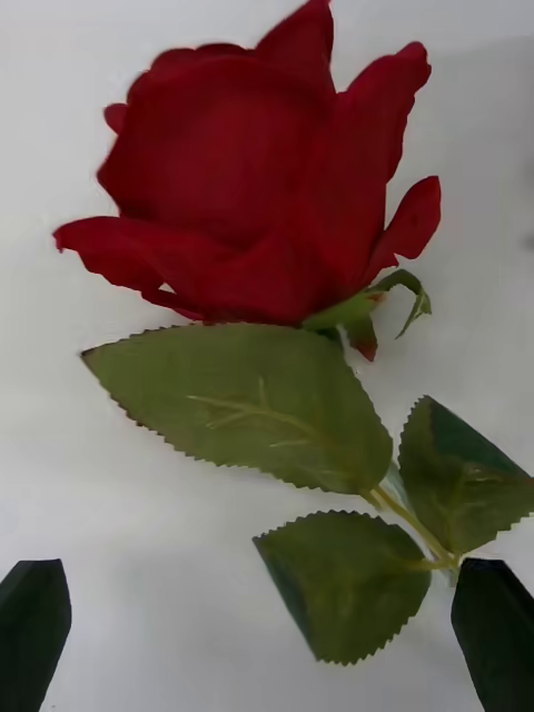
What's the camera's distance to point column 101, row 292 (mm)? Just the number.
149

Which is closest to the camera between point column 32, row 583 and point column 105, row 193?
point column 32, row 583

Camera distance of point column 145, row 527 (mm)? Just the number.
155

